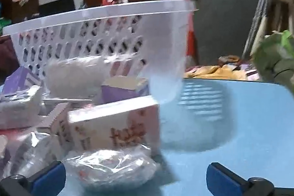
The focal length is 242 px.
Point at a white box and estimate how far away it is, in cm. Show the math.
Position in the image: (116, 127)
Opposite edges: (69, 125), (159, 123)
Apparent size = √((159 - 69)² + (125 - 123)²) = 90 px
Real size ≈ 6.3 cm
Depth = focal length × real size / apparent size = 242 × 6.3 / 90 = 16.9 cm
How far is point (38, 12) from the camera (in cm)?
306.4
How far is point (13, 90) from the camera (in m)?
0.255
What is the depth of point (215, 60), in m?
2.554
